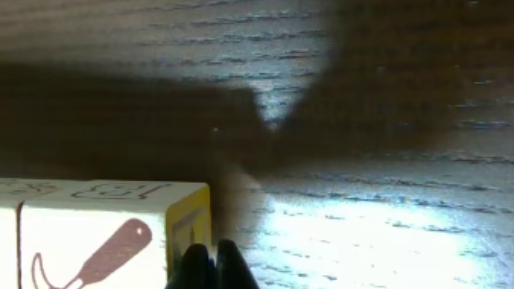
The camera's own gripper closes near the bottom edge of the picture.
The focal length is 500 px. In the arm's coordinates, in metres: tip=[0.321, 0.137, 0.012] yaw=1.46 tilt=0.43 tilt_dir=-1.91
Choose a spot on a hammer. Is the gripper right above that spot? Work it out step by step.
Hammer: at (131, 239)
Going straight down, the gripper lands at: (239, 223)
Gap right in the image ≈ -0.010 m
Gap up in the image ≈ 0.011 m (measured parallel to the ground, though from here the point appears below the landing spot)
Image right, in the arm's axes = (cos(yaw), sin(yaw)) = (cos(1.46), sin(1.46)) = (0.111, 0.994)
Image up, in the arm's axes = (-sin(yaw), cos(yaw)) = (-0.994, 0.111)
Move = gap right * image right + gap up * image up = -0.010 * (0.111, 0.994) + 0.011 * (-0.994, 0.111) = (-0.012, -0.009) m
Target = tip + move = (0.321, 0.137) + (-0.012, -0.009) = (0.309, 0.128) m
Length of the move = sqrt((-0.012)^2 + (-0.009)^2) = 0.015 m
Lined up (within 0.02 m)? 0.015 < 0.02, so yes
